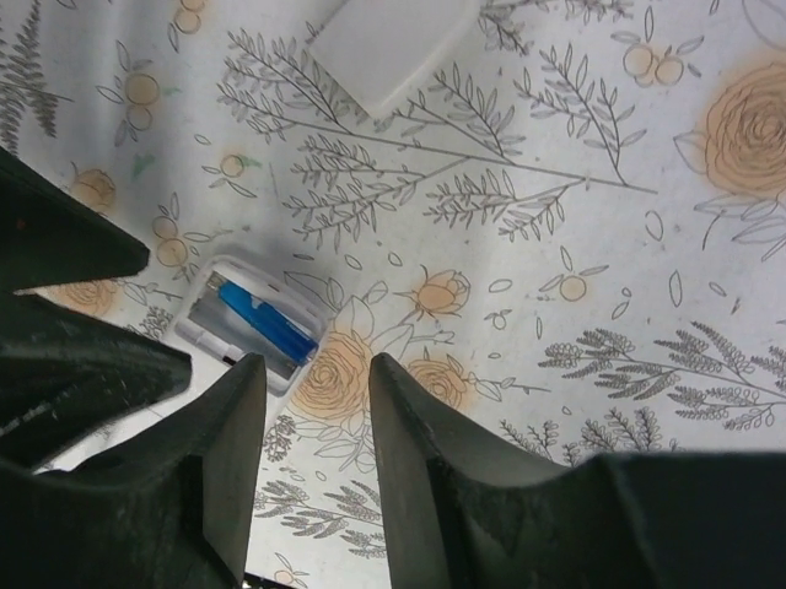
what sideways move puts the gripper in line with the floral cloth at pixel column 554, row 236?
Right: 84 millimeters.
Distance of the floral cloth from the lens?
Roughly 188 millimeters.
